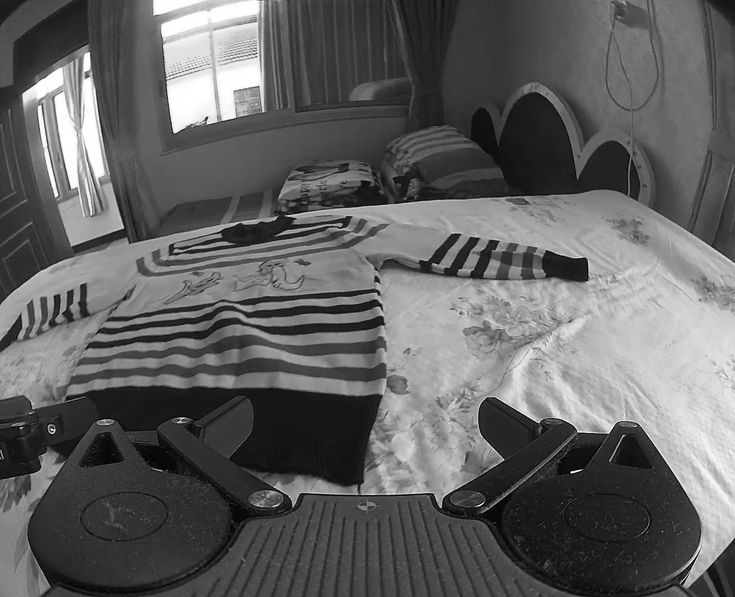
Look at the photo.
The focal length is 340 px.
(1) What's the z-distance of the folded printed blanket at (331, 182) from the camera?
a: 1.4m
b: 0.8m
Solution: a: 1.4m
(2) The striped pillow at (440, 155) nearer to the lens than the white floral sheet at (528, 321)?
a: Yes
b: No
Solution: b: No
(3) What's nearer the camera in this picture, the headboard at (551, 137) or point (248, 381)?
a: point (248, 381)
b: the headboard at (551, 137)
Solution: a: point (248, 381)
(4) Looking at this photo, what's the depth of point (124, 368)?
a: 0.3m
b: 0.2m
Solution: a: 0.3m
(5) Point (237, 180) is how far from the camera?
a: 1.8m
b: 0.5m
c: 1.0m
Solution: a: 1.8m
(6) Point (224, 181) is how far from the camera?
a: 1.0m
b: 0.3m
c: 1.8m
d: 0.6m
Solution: c: 1.8m
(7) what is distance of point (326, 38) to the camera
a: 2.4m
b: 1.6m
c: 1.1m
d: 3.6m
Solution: b: 1.6m
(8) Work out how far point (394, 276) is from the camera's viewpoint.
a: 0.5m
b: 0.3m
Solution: a: 0.5m
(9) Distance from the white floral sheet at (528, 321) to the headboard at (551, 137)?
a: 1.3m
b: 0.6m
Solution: a: 1.3m
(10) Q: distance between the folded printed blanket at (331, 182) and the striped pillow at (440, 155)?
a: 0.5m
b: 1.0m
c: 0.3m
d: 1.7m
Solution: a: 0.5m
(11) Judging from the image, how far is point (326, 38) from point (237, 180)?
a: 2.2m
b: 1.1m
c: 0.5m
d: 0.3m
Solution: b: 1.1m
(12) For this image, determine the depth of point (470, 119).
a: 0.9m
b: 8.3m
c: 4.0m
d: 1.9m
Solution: d: 1.9m
